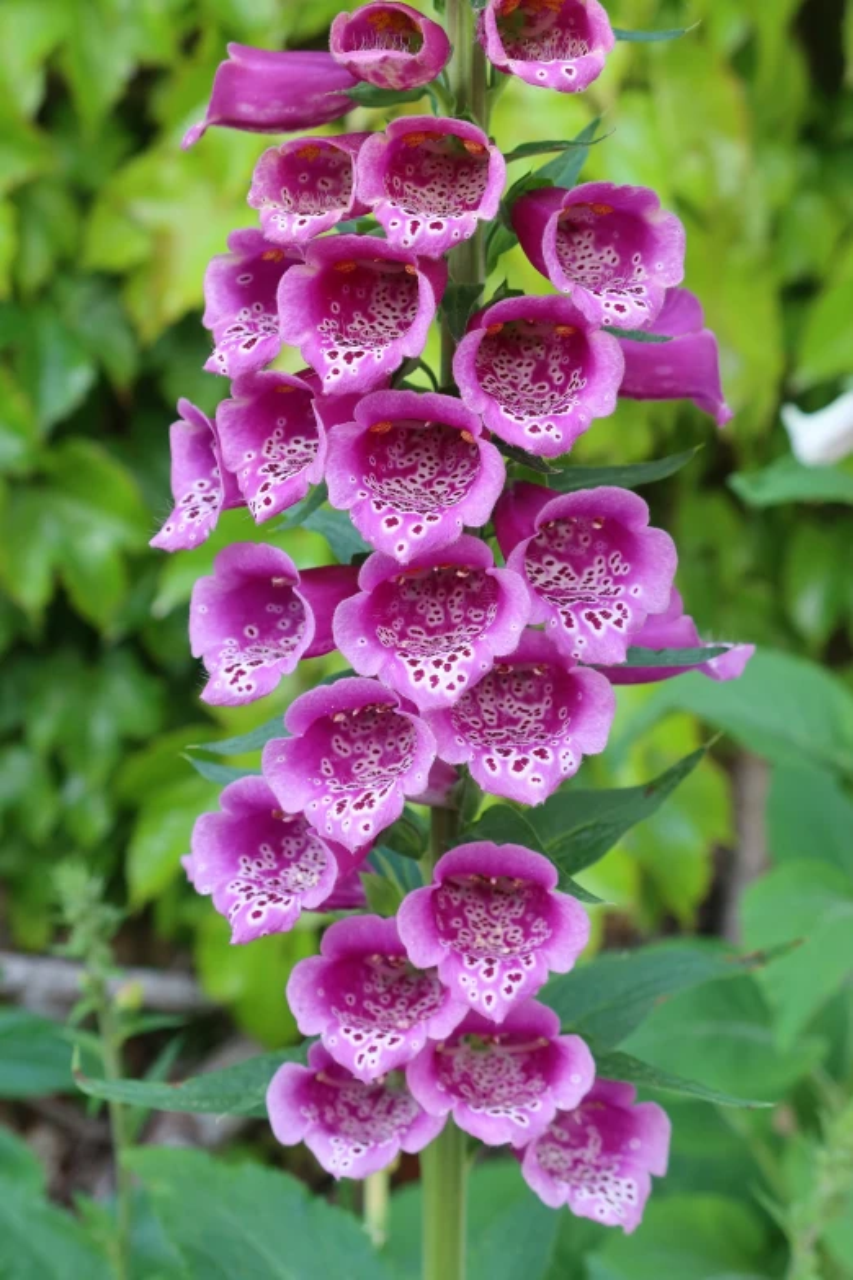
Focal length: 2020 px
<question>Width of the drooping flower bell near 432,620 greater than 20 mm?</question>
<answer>Yes</answer>
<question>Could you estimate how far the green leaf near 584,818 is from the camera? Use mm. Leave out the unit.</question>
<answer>388</answer>
